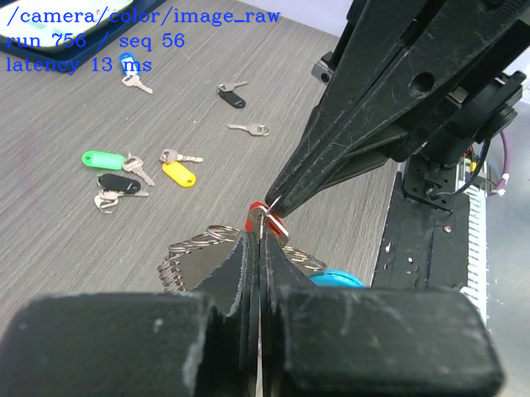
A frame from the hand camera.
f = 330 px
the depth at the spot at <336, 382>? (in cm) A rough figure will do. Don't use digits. Three centimetres.
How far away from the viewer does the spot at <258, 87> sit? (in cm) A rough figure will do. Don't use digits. Fifty-two centimetres.
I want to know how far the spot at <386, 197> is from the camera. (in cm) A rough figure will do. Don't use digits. Forty-three centimetres.
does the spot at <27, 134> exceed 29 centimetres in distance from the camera Yes.
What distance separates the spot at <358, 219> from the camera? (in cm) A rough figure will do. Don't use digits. Forty centimetres.
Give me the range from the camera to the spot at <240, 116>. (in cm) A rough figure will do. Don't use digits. Forty-seven centimetres.
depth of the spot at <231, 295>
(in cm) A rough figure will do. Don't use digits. Eight centimetres.
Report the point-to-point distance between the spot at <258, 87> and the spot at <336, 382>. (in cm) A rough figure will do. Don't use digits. Fifty-three centimetres.
